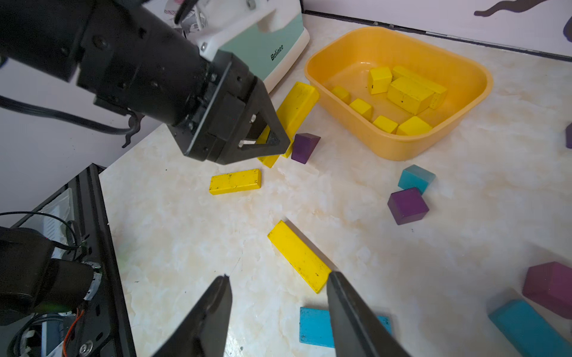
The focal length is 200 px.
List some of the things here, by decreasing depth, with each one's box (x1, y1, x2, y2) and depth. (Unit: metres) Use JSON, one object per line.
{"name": "yellow plastic bin", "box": [305, 27, 493, 161], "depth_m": 0.409}
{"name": "yellow cube", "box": [331, 86, 350, 104], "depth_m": 0.353}
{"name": "yellow cube", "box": [368, 67, 393, 95], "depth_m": 0.343}
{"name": "purple cube", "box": [291, 133, 321, 164], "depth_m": 0.329}
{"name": "yellow cube", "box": [349, 98, 373, 120], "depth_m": 0.320}
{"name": "yellow cube", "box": [387, 77, 434, 115], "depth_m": 0.304}
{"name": "yellow cube", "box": [373, 115, 398, 134], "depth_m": 0.297}
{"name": "yellow cube", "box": [397, 116, 433, 136], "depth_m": 0.280}
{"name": "blue cube", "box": [398, 165, 436, 194], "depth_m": 0.239}
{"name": "purple cube", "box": [388, 187, 429, 225], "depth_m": 0.233}
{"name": "blue rectangular block", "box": [299, 307, 392, 348], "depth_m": 0.211}

